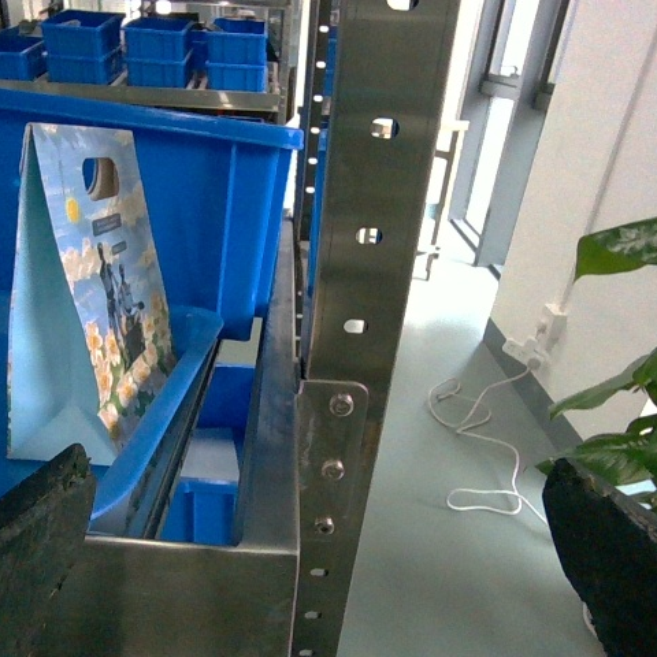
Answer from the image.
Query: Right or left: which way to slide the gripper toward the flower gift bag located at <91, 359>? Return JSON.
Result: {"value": "left"}
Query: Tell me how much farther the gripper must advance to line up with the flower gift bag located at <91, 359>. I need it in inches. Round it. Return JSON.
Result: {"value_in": 5}
